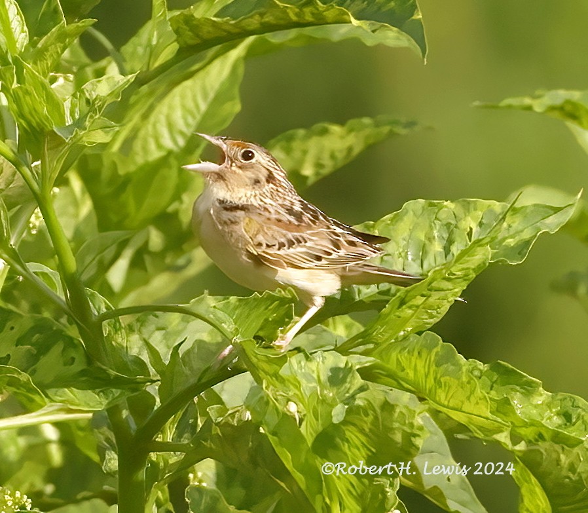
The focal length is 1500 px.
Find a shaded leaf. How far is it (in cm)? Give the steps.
Position in the image: (330, 146)
Edges: (279, 162), (414, 122)
Size in pixels = √((414 - 279)² + (162 - 122)²) = 141 px
Real size ≈ 6.9 cm
Distance = focal length · real size / size in pixels = 1500 · 6.9 / 141 = 73.4 cm
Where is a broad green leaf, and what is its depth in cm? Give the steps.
Position in the image: (450, 255)
Edges: (342, 345), (571, 200)
Size in pixels = √((571 - 342)² + (345 - 200)²) = 271 px
Real size ≈ 11.3 cm
Distance = focal length · real size / size in pixels = 1500 · 11.3 / 271 = 62.5 cm
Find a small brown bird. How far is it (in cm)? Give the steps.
Position in the image: (279, 232)
Edges: (185, 167), (407, 285)
Size in pixels = √((407 - 185)² + (285 - 167)²) = 251 px
Real size ≈ 13.1 cm
Distance = focal length · real size / size in pixels = 1500 · 13.1 / 251 = 78.3 cm
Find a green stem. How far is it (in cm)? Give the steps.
Position in the image: (74, 283)
Edges: (42, 192), (101, 363)
Size in pixels = √((101 - 42)² + (363 - 192)²) = 181 px
Real size ≈ 6.8 cm
Distance = focal length · real size / size in pixels = 1500 · 6.8 / 181 = 56.4 cm
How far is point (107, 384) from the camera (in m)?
0.564
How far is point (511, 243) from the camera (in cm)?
62.0
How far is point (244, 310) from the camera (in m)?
0.578
